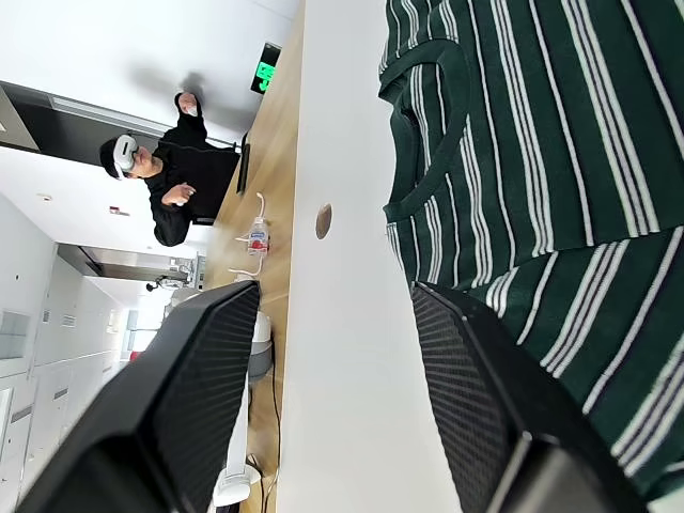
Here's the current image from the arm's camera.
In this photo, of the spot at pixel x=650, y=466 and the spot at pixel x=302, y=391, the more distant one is the spot at pixel x=302, y=391.
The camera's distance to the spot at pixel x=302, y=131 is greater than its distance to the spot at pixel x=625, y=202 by 39.9 cm.
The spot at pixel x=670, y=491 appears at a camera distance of 10.7 cm.
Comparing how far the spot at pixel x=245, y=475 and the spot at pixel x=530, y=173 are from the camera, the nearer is the spot at pixel x=530, y=173.
